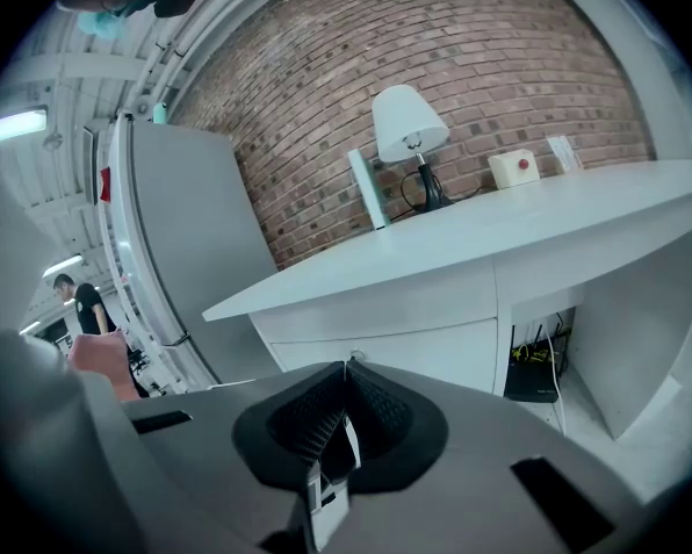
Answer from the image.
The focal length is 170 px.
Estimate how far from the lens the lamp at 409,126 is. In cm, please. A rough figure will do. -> About 32 centimetres.
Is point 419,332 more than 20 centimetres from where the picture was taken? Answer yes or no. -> no
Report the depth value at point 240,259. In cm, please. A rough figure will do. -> The depth is 64 centimetres.
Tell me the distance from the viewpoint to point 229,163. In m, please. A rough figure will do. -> That's 0.65 metres.
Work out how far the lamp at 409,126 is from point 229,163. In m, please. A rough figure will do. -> Roughly 0.79 metres in a straight line.
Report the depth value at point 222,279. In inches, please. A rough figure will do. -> About 22 inches.
